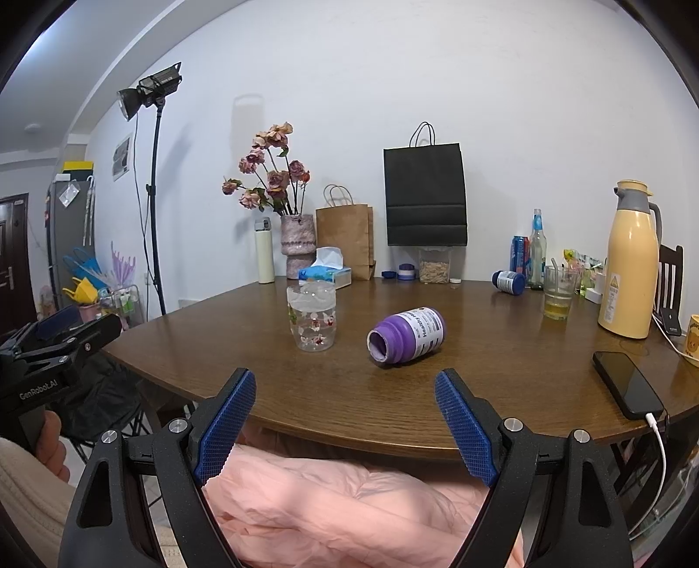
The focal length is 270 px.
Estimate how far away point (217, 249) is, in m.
1.219
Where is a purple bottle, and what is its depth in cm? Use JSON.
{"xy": [406, 334], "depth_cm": 31.9}
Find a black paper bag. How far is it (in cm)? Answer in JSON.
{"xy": [425, 192], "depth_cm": 74.9}
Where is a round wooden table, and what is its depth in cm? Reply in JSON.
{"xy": [502, 385], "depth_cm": 26.3}
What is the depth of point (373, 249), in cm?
95.6
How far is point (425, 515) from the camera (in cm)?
14.9
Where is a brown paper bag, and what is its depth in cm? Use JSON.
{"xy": [345, 240], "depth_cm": 93.5}
